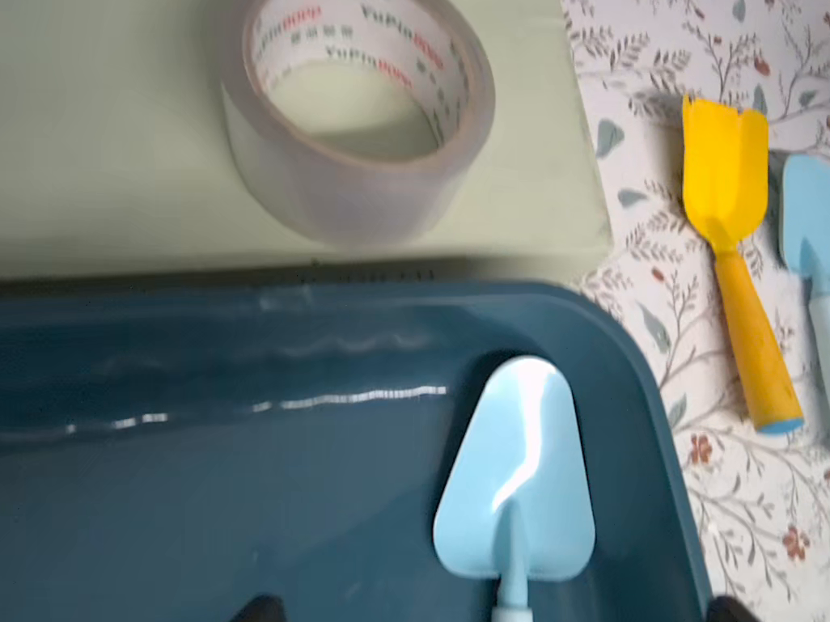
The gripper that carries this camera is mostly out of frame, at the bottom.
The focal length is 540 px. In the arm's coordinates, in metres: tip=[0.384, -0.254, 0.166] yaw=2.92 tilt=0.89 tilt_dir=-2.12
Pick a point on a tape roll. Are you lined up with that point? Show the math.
Tape roll: at (327, 3)
Going straight down, the gripper lands at: (360, 571)
Error right in the picture ≈ -0.040 m
Error up in the picture ≈ 0.196 m
Picture right, in the arm's axes = (cos(yaw), sin(yaw)) = (cos(2.92), sin(2.92)) = (-0.976, 0.220)
Picture up, in the arm's axes = (-sin(yaw), cos(yaw)) = (-0.220, -0.976)
Move = error right × picture right + error up × picture up = -0.040 × (-0.976, 0.220) + 0.196 × (-0.220, -0.976) = (-0.004, -0.200) m
Target = tip + move = (0.384, -0.254) + (-0.004, -0.200) = (0.380, -0.454) m
Length of the move = √((-0.004)² + (-0.200)²) = 0.200 m
Lined up (within 0.02 m)? 0.200 ≥ 0.02, so no
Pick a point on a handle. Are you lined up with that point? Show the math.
Handle: at (759, 357)
Going straight down, the gripper lands at: (360, 571)
Error right in the picture ≈ 0.208 m
Error up in the picture ≈ 0.100 m
Picture right, in the arm's axes = (cos(yaw), sin(yaw)) = (cos(2.92), sin(2.92)) = (-0.976, 0.220)
Picture up, in the arm's axes = (-sin(yaw), cos(yaw)) = (-0.220, -0.976)
Move = error right × picture right + error up × picture up = 0.208 × (-0.976, 0.220) + 0.100 × (-0.220, -0.976) = (-0.225, -0.052) m
Target = tip + move = (0.384, -0.254) + (-0.225, -0.052) = (0.159, -0.306) m
Length of the move = √((-0.225)² + (-0.052)²) = 0.231 m
Lined up (within 0.02 m)? 0.231 ≥ 0.02, so no
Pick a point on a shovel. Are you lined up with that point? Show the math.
Shovel: at (818, 232)
Going straight down, the gripper lands at: (360, 571)
Error right in the picture ≈ 0.290 m
Error up in the picture ≈ 0.193 m
Picture right, in the arm's axes = (cos(yaw), sin(yaw)) = (cos(2.92), sin(2.92)) = (-0.976, 0.220)
Picture up, in the arm's axes = (-sin(yaw), cos(yaw)) = (-0.220, -0.976)
Move = error right × picture right + error up × picture up = 0.290 × (-0.976, 0.220) + 0.193 × (-0.220, -0.976) = (-0.325, -0.125) m
Target = tip + move = (0.384, -0.254) + (-0.325, -0.125) = (0.059, -0.379) m
Length of the move = √((-0.325)² + (-0.125)²) = 0.348 m
Lined up (within 0.02 m)? 0.348 ≥ 0.02, so no
